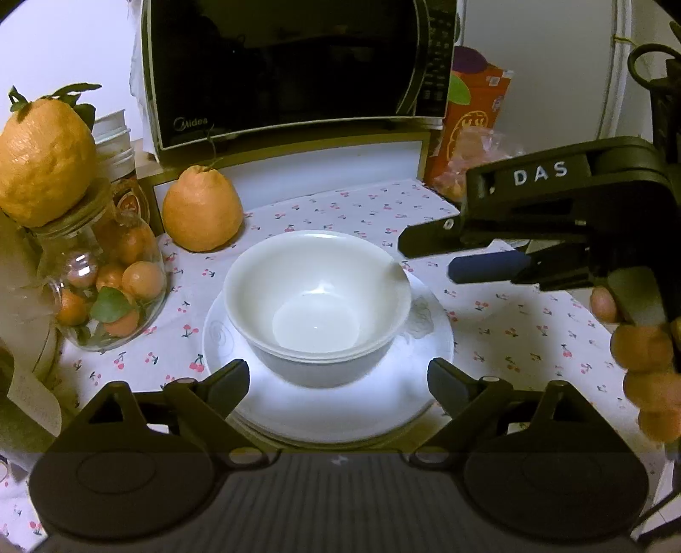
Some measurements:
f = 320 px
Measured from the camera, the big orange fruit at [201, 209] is 30.4 cm away.
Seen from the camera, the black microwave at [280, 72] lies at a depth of 30.2 cm.
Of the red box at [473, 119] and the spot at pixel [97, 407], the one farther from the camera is the red box at [473, 119].
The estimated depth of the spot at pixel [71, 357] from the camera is 21.6 cm.
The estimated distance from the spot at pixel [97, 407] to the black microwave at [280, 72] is 37.0 cm.
